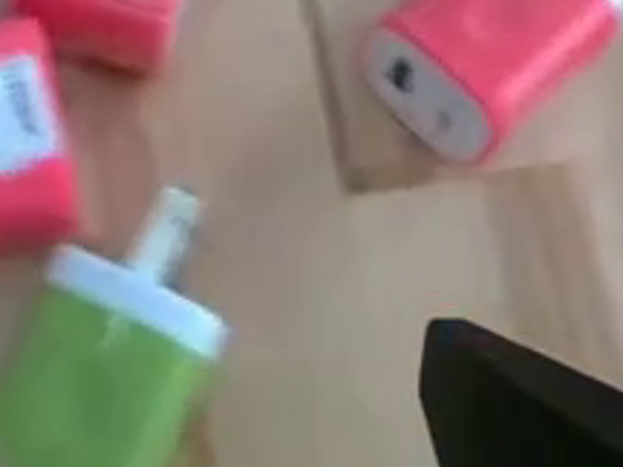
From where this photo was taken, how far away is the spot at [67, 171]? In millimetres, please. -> Close to 141 millimetres.
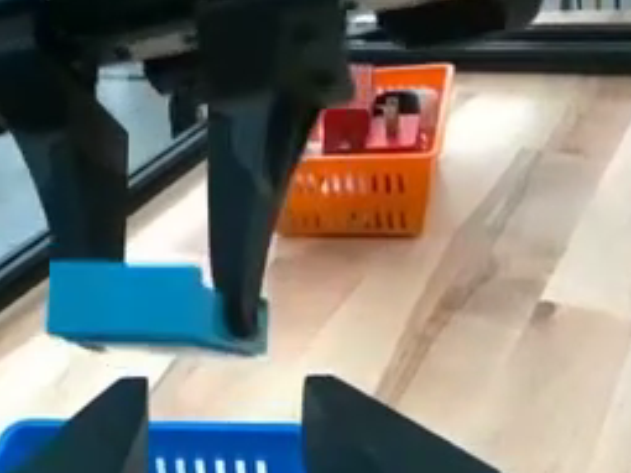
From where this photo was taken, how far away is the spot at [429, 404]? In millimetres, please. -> Close to 358 millimetres.
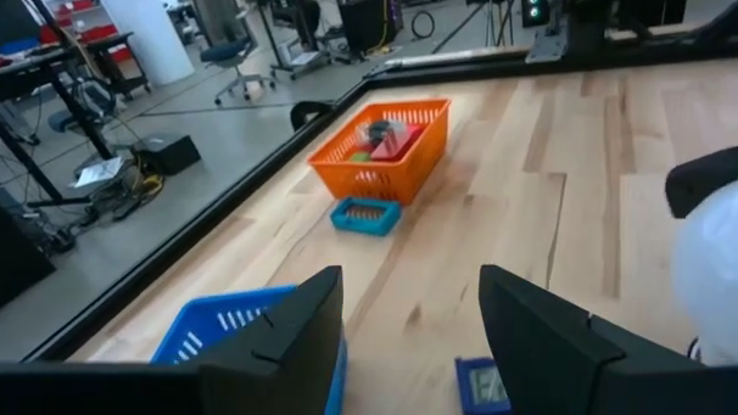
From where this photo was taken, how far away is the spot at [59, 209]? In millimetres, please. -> Close to 2899 millimetres.
